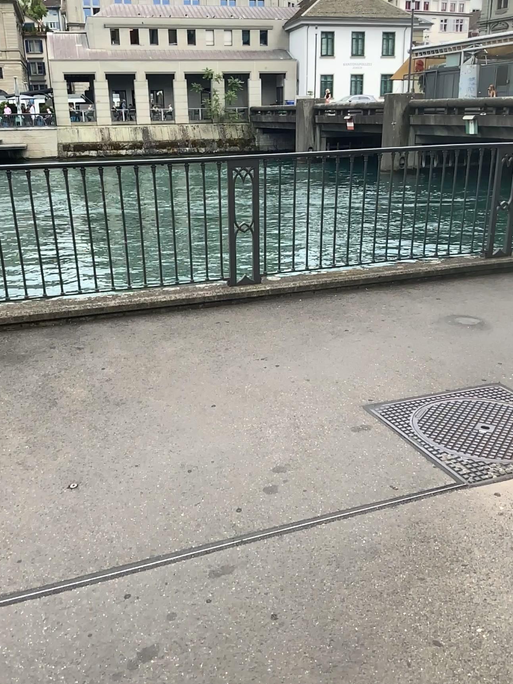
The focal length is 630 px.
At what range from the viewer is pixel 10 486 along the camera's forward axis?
259 cm

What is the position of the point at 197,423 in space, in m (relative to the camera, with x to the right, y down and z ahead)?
(-0.29, 0.40, 3.08)

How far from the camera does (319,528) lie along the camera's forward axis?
7.52 feet

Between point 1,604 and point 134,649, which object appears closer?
point 134,649

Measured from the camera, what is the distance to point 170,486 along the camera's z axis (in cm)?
257

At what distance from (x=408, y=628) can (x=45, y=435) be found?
73.6 inches

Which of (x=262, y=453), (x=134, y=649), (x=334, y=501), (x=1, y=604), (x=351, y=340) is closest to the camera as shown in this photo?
(x=134, y=649)

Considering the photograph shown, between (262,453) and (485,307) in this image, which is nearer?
(262,453)

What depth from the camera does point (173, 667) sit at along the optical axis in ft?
5.73

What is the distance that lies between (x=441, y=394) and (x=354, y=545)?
1333mm

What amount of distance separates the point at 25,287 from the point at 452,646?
3.99m

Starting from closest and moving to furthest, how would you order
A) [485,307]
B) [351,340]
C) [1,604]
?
[1,604] → [351,340] → [485,307]

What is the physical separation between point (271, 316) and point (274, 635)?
2.90 meters

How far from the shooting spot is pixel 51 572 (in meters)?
2.12

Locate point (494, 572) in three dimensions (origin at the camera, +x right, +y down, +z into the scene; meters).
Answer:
(0.76, 0.74, 2.06)

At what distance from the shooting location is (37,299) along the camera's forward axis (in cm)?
476

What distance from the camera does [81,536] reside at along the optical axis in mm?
2284

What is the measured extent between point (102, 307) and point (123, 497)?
2.50 m

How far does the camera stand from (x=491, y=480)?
2.55 m

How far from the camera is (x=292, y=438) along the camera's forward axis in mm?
2929

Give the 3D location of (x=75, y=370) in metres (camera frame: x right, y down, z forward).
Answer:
(-1.07, 0.17, 3.72)

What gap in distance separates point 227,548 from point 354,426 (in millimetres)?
1044

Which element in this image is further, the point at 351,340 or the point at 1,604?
the point at 351,340
